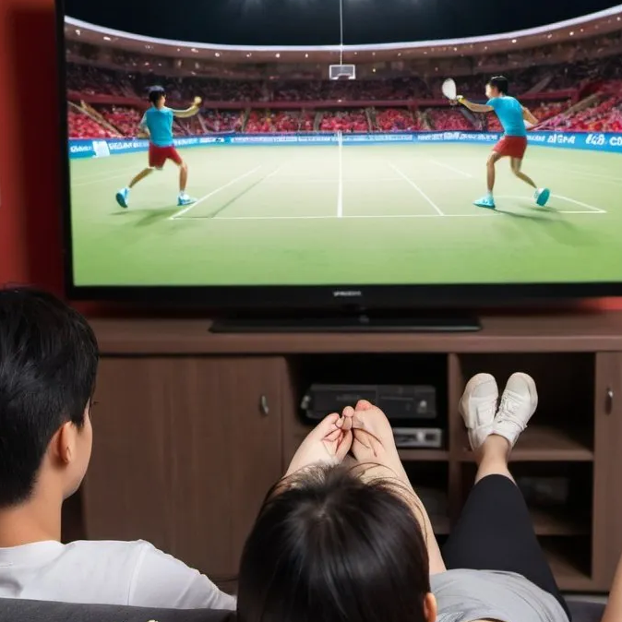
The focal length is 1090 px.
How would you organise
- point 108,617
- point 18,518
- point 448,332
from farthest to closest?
point 448,332, point 18,518, point 108,617

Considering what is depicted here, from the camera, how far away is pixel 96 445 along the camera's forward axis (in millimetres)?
3259

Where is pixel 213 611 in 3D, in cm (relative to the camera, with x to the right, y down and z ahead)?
(-11, 33, 118)

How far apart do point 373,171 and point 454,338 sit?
599 mm

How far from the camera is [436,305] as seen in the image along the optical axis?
3406 mm

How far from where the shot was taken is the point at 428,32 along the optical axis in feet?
10.8

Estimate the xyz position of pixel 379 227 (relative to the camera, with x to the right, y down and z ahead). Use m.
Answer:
(0.21, -0.26, 3.39)

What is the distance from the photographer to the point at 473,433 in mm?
2654

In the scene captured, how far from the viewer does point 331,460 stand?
198 centimetres

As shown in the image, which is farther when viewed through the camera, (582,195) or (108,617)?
(582,195)

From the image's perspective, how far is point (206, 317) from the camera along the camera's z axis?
11.9 feet

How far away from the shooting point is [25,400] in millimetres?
1371

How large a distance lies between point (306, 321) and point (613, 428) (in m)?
0.97

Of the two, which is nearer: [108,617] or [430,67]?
[108,617]

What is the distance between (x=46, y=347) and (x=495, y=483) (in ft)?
3.83

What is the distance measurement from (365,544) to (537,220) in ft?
8.06

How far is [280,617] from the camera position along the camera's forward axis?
3.38 feet

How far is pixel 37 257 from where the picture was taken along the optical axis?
3.70 m

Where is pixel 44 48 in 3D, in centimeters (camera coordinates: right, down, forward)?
(-88, -87, 361)

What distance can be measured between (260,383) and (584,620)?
142cm

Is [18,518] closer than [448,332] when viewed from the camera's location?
Yes

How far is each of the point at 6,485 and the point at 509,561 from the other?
98 cm

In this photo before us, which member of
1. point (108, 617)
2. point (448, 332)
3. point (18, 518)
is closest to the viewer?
point (108, 617)
